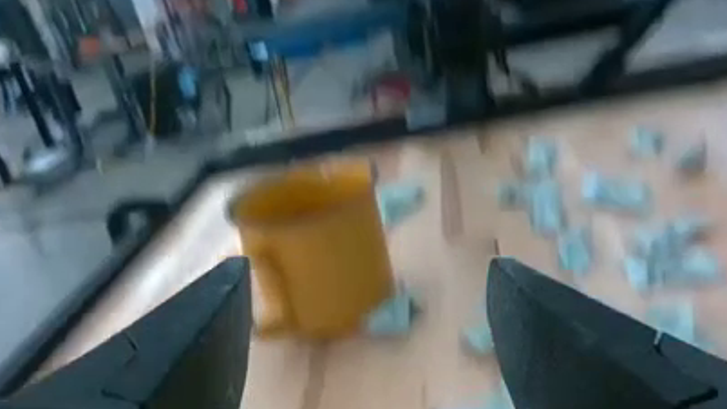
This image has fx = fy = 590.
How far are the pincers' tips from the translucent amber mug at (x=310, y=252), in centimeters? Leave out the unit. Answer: 25.2
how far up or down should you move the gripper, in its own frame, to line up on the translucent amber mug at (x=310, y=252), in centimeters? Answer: down: 10.9
